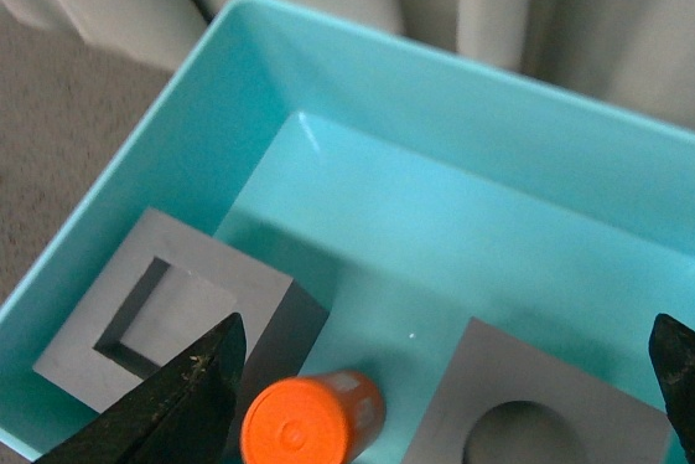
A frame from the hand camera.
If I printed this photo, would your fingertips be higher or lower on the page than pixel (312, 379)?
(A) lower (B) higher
B
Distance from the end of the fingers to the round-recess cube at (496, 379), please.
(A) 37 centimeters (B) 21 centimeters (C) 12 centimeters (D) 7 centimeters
C
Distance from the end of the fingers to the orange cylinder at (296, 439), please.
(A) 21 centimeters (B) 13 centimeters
B
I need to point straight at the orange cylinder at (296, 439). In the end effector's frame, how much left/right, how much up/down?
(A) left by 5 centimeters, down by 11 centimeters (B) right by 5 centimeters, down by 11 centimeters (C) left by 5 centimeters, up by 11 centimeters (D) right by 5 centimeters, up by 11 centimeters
A
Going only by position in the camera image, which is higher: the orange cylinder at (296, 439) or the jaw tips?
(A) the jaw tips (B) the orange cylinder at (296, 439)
A
